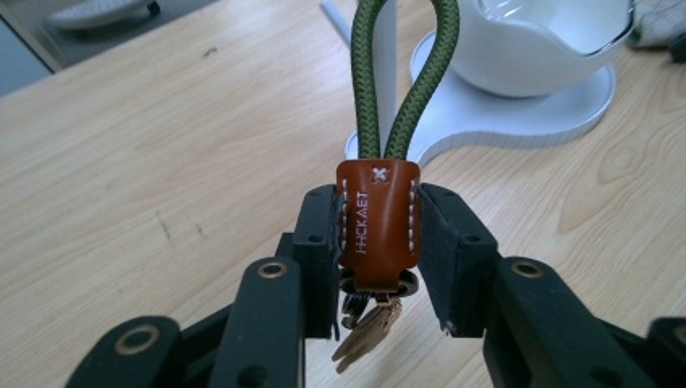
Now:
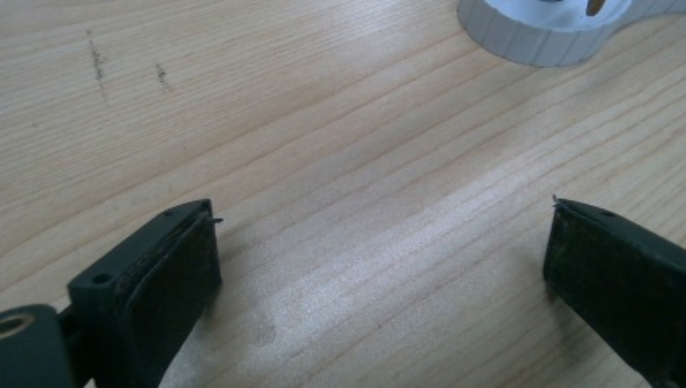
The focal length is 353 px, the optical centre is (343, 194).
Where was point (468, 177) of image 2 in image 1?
hidden
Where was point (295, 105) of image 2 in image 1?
[269, 235]
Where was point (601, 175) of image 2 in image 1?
hidden
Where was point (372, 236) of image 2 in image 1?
hidden
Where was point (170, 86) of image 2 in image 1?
[206, 236]
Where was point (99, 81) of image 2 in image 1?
[169, 239]
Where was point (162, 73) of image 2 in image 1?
[200, 229]
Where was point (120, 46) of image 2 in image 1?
[175, 217]
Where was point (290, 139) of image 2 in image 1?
[269, 253]
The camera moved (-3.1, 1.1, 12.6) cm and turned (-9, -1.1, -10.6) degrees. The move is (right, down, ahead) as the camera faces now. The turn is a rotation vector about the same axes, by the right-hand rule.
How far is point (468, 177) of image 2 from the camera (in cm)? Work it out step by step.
In image 1: hidden, so can't triangulate
Depth ≈ 10.9 cm
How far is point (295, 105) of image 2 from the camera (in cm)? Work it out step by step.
In image 1: (269, 235)
Lens distortion: small
Corrected for the turn = (269, 235) rotated by (9, 1.1, 10.6) degrees = (275, 166)
Disparity in y = 166 - 105 = 61 px
Pixels from centre = 166 - 194 = -28 px
Depth = (focal length × move down - pixels from centre × move ahead) / disparity = (353 × 1.1 - (-28) × 12.6) / 61 = (388.3 - (-352.8)) / 61 = 741.1 / 61 = 12.1 cm
